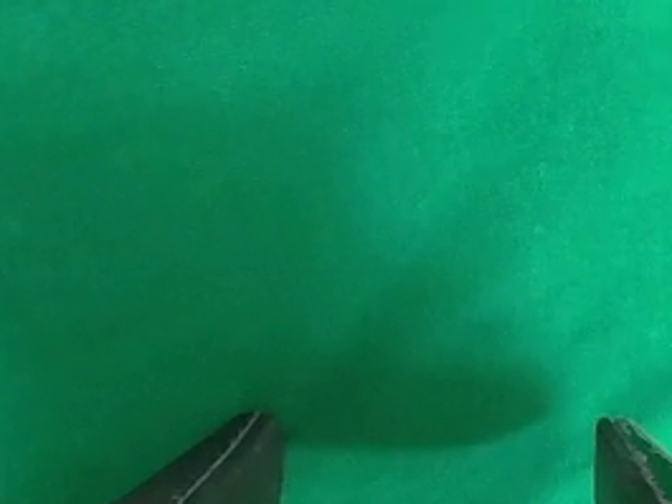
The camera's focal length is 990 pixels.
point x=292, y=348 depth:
151 mm
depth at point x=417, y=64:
136 mm
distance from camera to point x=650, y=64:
146 mm
